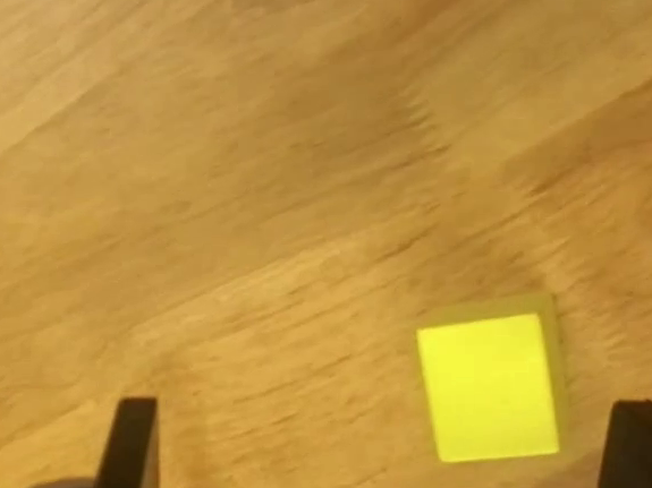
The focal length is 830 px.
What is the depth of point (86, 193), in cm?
24.1
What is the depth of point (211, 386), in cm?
24.3
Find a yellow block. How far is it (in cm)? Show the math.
Position in the image: (491, 387)
Opposite edges: (423, 384), (557, 372)
Size in the image = √((557 − 423)² + (384 − 372)²) = 135 px
Physical size ≈ 3.0 cm
Depth = focal length × physical size / size in the image = 830 × 3.0 / 135 = 18.4 cm
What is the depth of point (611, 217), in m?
0.207
